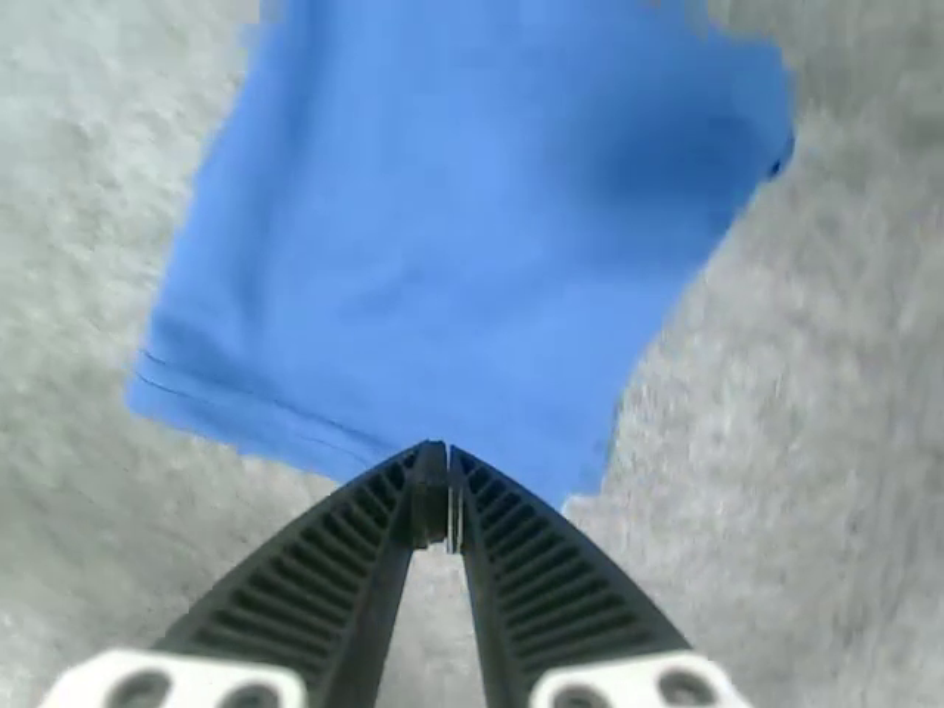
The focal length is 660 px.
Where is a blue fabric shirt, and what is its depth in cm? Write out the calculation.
Position in the image: (460, 199)
Edges: (210, 144), (679, 293)
Size in the image = √((679 - 210)² + (293 - 144)²) = 492 px
True size ≈ 15.1 cm
Depth = focal length · true size / size in the image = 660 · 15.1 / 492 = 20.3 cm
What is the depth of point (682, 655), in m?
0.078
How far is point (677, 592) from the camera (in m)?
0.243
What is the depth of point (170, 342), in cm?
22.5
